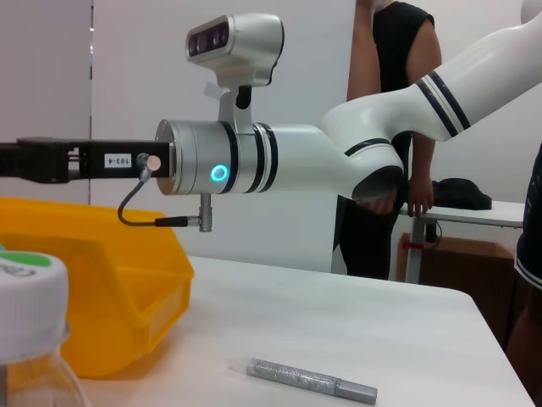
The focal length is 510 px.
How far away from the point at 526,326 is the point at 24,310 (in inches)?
55.33

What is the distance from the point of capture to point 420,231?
2178 millimetres

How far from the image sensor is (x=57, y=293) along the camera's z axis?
0.128 m

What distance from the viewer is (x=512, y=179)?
8.476ft

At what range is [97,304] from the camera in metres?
0.405

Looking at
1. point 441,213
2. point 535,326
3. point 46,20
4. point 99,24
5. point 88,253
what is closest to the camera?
point 88,253

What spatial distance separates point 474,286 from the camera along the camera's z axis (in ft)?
7.877

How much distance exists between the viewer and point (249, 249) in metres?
0.825

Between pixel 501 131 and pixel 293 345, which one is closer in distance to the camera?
pixel 293 345

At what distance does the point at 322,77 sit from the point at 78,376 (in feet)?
1.752

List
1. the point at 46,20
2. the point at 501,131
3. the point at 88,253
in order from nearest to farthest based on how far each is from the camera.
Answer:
the point at 88,253 < the point at 46,20 < the point at 501,131

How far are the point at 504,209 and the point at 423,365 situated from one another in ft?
6.113

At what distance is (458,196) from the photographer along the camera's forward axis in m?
2.034

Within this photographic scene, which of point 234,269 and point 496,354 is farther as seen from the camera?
point 234,269

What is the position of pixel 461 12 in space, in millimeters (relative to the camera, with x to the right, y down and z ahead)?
(936, -923, 2481)

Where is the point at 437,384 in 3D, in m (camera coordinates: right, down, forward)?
(0.152, 0.158, 0.461)

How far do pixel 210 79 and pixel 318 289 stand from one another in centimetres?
35.8

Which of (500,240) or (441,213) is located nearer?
(441,213)

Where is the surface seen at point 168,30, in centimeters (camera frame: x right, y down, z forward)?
(-14.6, -26.6, 78.8)

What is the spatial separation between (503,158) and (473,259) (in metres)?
0.559

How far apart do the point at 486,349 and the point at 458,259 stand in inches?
76.89

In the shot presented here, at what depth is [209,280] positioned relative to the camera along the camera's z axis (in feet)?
2.322

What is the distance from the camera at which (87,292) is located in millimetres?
404
